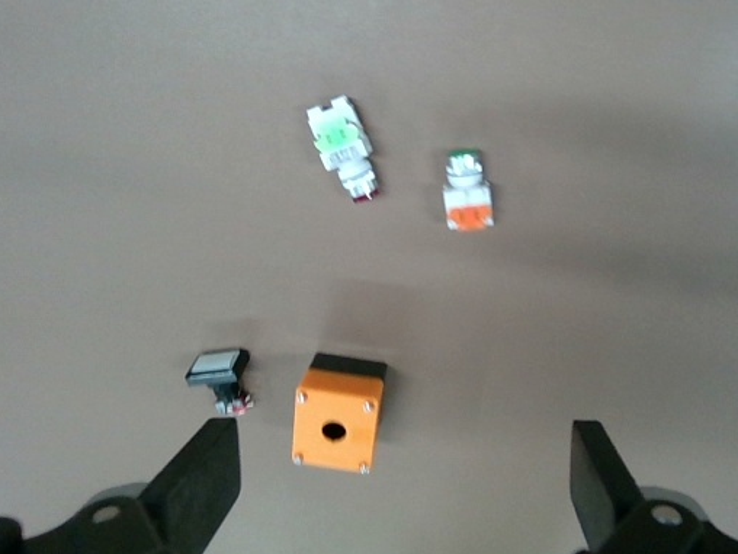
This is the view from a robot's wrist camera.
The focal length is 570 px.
<question>Would a person carrying the black mushroom button near (220, 372) over to the orange box near (337, 413) have to move it toward the right or the left side of the photo?</question>
<answer>right</answer>
<question>Imagine sliding the red button near (340, 144) to where the black mushroom button near (220, 372) is: how far left/right, up/down and forward/back does it go, by the camera's axes? Use centimeters.</question>
<answer>left 12.3 cm, down 19.8 cm, forward 6.8 cm</answer>
<question>Considering only the image's vertical axis, to reach the red button near (340, 144), which way does the orange box near (337, 413) need to move?</question>
<answer>up</answer>
<question>Is the orange box near (337, 413) too broad to fit between fingers with a 3 cm opening?</question>
<answer>yes</answer>
